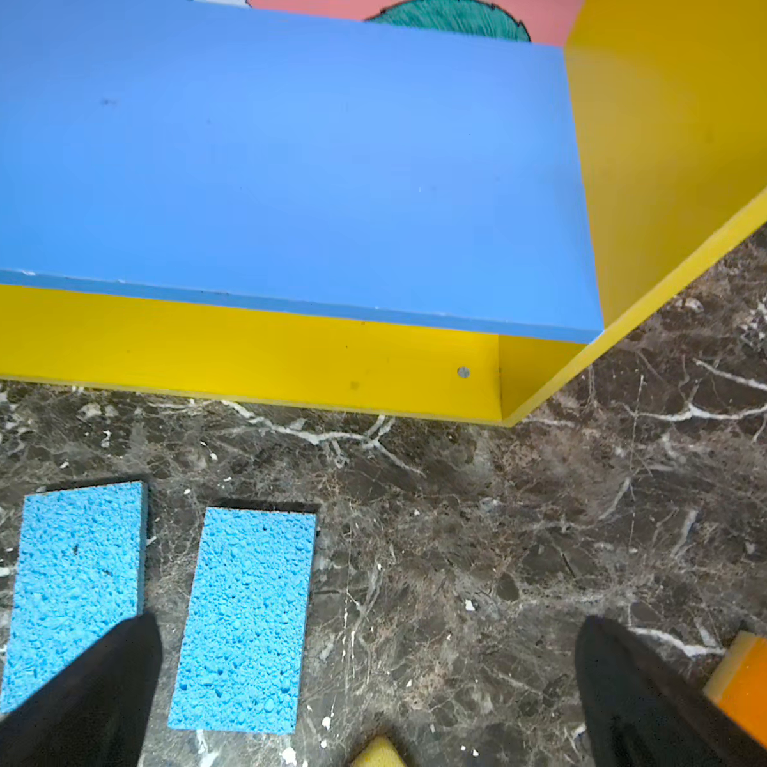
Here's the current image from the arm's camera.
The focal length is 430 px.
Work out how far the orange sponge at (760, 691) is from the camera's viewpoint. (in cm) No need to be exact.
28 cm

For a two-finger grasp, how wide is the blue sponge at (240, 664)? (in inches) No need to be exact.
3 in

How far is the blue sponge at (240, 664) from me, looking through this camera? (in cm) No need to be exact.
27 cm

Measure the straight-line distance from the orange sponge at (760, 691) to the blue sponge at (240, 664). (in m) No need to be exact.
0.33 m

